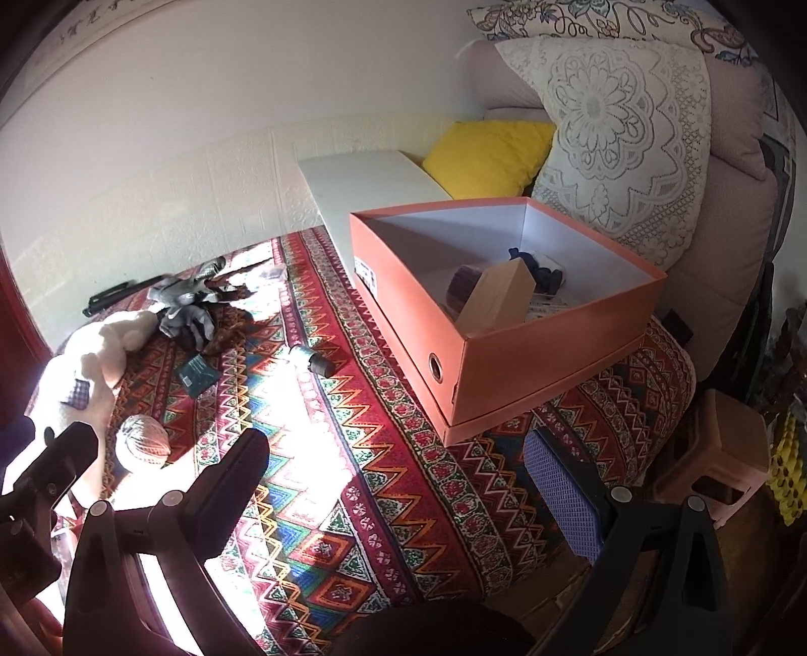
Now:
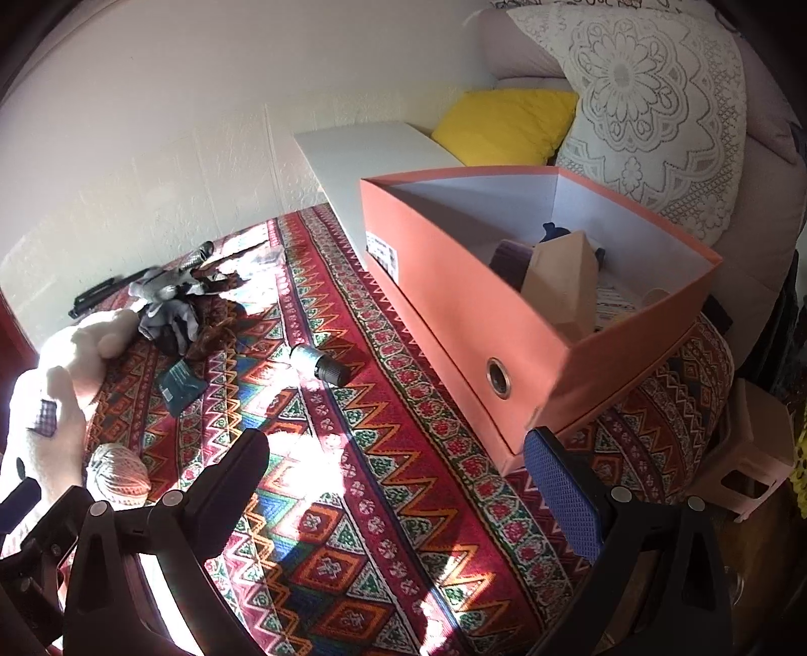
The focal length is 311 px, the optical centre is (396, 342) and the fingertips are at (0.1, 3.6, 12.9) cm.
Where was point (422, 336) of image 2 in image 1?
[392, 341]
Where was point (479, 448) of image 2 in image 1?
[429, 425]
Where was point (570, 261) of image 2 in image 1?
[504, 280]
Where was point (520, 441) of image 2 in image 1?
[451, 415]
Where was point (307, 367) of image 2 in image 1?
[302, 362]
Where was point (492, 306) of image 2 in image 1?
[428, 316]
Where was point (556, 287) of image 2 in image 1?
[488, 302]
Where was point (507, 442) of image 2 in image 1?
[445, 417]
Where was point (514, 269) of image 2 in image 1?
[468, 288]
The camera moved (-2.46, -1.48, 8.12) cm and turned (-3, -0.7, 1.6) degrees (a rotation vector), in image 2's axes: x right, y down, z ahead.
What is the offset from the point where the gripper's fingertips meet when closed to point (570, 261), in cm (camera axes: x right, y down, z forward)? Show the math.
Match in image 1: (504, 280)
Lens distortion: too large to triangulate
Depth by eye ~ 20.8 cm
Right of the camera ~ 13.4 cm
Down from the camera ~ -6.3 cm
From the fingertips = (right, down, depth) - fingertips = (13.4, -6.3, 20.8) - (0.1, 3.6, 12.9) = (13.3, -9.9, 7.9) cm
Is that point where the fingertips would close? no
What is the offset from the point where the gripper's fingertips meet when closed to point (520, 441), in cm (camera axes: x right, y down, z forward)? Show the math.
Match in image 1: (451, 415)
Lens distortion: too large to triangulate
Depth by eye ~ 16.8 cm
Right of the camera ~ 7.4 cm
Down from the camera ~ 5.9 cm
From the fingertips = (right, down, depth) - fingertips = (7.4, 5.9, 16.8) - (0.1, 3.6, 12.9) = (7.3, 2.3, 3.9) cm
Is that point where the fingertips would close? no
